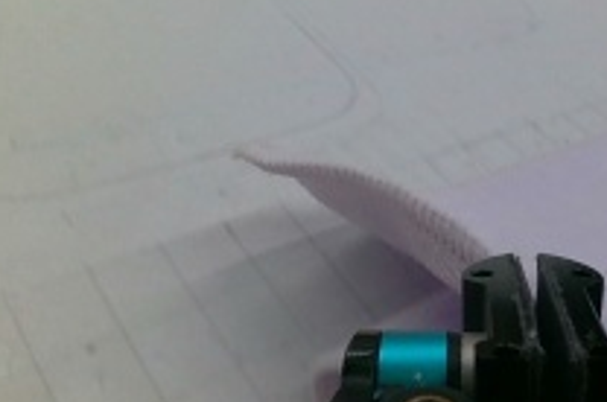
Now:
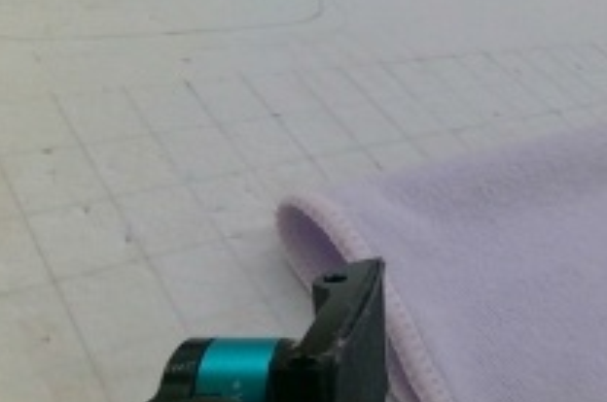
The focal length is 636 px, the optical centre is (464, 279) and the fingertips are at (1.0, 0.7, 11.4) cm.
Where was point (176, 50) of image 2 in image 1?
[210, 181]
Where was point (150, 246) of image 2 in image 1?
out of view
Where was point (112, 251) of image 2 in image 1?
out of view
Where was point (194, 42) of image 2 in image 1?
[227, 165]
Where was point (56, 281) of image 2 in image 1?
out of view
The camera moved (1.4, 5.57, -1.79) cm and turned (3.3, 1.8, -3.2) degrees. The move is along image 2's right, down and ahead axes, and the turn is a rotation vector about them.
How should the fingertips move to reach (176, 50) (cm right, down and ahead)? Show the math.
Match in image 1: (210, 181)
Lens distortion: small
With the camera's turn undone = (210, 181) rotated by (-3.3, -1.8, 3.2) degrees = (194, 203)
Disparity in y = 203 - 50 = 153 px
Pixels from centre = 203 - 279 = -76 px
Depth = (focal length · move down - pixels from centre · move ahead) / disparity = (636 · 5.57 - (-76) · (-1.79)) / 153 = (3542.52 - 136.04) / 153 = 3406.48 / 153 = 22.3 cm
Right of the camera ≈ -10.2 cm
Down from the camera ≈ -8.1 cm
Offset = (right, down, depth) - fingertips = (-10.2, -8.1, 22.3) - (1.0, 0.7, 11.4) = (-11.2, -8.8, 10.9) cm
If I closed now, would that point be between the fingertips? no
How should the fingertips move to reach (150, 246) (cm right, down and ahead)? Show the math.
Match in image 1: out of view, so can't triangulate
Depth ≈ 15.8 cm
Right of the camera = (x - centre x) · depth / focal length = (150 - 464) · 15.8 / 636 = -7.8 cm
Down from the camera = (y - centre y) · depth / focal length = (246 - 279) · 15.8 / 636 = -0.8 cm
Offset = (right, down, depth) - fingertips = (-7.8, -0.8, 15.8) - (1.0, 0.7, 11.4) = (-8.8, -1.5, 4.4) cm
If I closed now, would that point be between the fingertips? no
